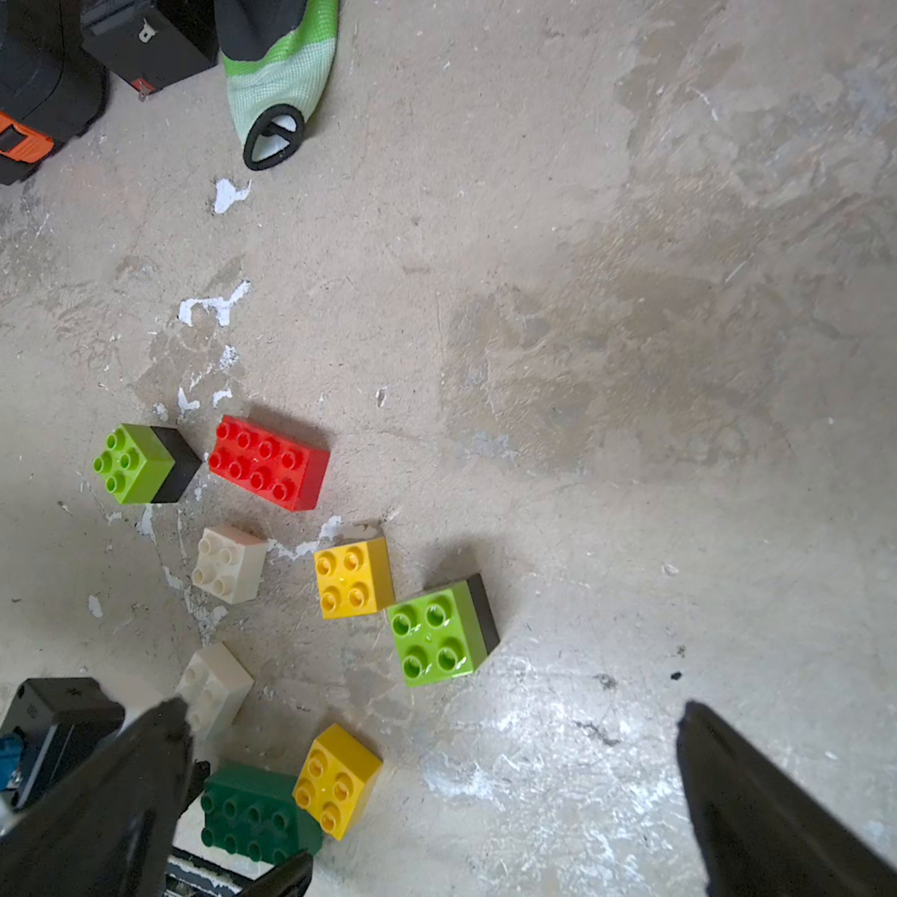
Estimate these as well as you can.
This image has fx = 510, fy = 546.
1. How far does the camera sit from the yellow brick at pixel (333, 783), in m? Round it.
Approximately 0.24 m.
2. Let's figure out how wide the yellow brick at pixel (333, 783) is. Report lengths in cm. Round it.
3 cm wide.
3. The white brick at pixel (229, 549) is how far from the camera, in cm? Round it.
28 cm.
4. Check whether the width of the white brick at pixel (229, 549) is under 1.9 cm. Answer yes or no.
no
